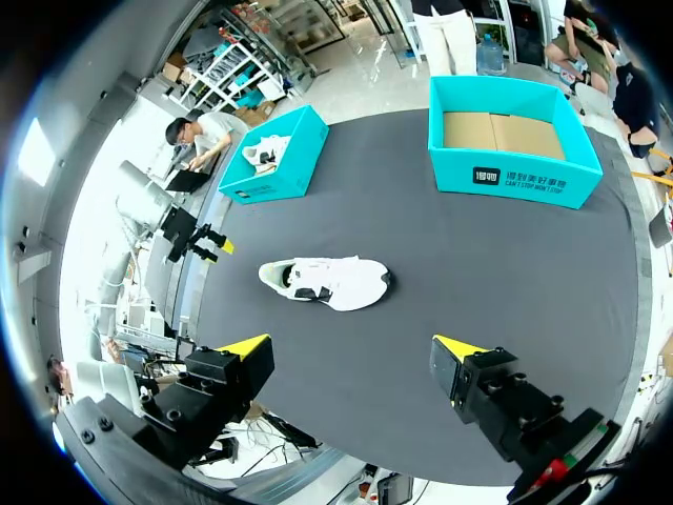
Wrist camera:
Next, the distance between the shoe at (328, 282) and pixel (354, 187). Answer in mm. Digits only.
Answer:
273
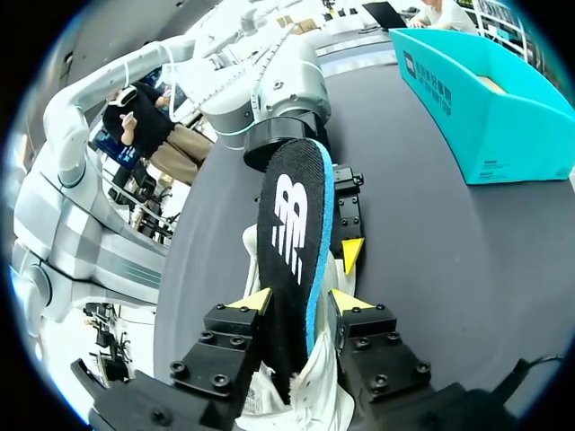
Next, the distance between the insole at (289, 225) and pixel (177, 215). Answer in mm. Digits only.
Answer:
2544
